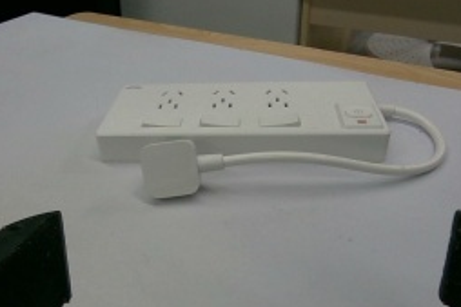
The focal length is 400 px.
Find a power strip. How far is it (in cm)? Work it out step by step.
Pixel: (238, 118)
Edge pixels: (102, 121), (383, 121)
Span in the image = 383 − 102 = 281 px
Actual span ≈ 21.0 cm
Depth = focal length × actual span / span in the image = 400 × 21.0 / 281 = 29.9 cm
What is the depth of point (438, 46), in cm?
178.2
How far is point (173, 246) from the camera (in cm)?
23.4
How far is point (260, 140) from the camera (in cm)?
28.4
